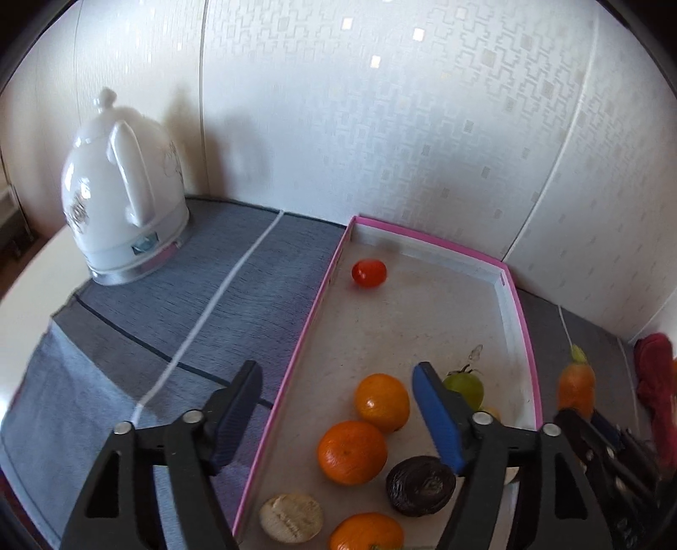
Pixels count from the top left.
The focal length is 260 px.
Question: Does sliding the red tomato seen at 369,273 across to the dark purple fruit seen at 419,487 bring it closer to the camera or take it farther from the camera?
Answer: Closer.

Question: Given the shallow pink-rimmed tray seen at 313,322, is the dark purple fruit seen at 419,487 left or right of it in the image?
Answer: Right.

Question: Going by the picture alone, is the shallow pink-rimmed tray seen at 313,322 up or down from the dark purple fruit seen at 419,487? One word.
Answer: Up.

